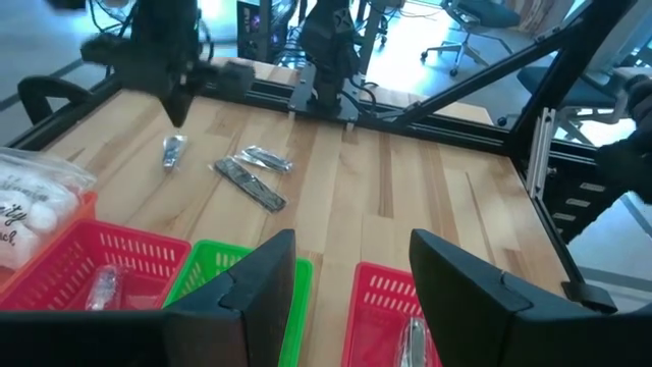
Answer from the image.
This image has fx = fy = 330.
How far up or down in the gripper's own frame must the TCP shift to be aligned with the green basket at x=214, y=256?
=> 116 millimetres down
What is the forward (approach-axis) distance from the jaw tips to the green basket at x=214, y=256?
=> 179 millimetres
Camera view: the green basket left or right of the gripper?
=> left
